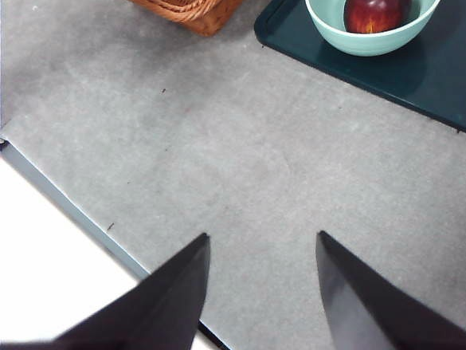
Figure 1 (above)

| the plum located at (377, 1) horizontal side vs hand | right |
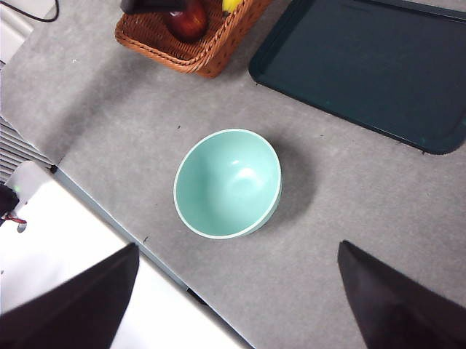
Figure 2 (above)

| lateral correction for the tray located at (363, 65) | right |
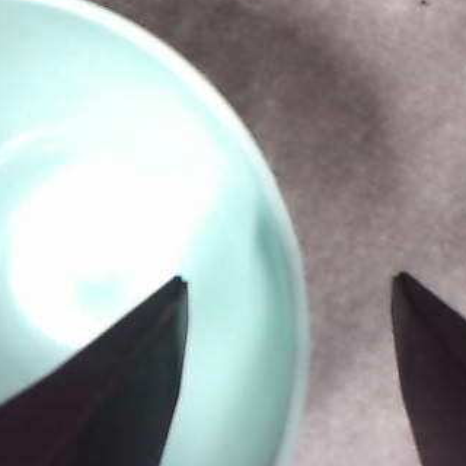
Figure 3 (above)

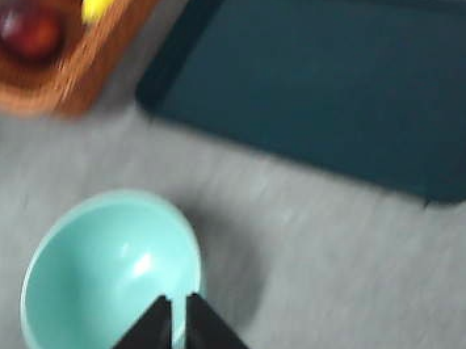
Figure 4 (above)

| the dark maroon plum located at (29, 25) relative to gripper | left: 12.6 centimeters, up: 0.5 centimeters and forward: 41.6 centimeters |
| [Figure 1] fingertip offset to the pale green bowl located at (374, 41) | right: 9.5 centimeters, up: 5.4 centimeters and forward: 21.4 centimeters |
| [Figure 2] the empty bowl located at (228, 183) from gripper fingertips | 27.2 centimeters |
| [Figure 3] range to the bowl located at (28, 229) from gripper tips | 7.9 centimeters |
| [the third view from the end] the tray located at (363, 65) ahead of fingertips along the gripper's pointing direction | 29.7 centimeters |
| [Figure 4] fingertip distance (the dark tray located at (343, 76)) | 34.0 centimeters |
